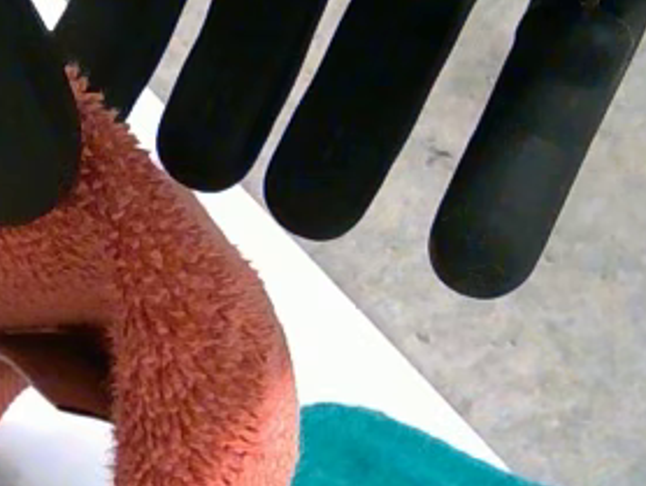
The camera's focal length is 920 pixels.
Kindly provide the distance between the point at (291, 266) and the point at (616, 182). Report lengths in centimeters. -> 20.1 centimeters
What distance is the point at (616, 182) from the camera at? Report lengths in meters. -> 0.576 meters
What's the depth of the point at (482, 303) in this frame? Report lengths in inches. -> 23.9 inches
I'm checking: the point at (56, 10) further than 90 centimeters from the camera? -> no
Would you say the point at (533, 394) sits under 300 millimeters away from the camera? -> no
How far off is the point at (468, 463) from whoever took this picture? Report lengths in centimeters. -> 34.9 centimeters
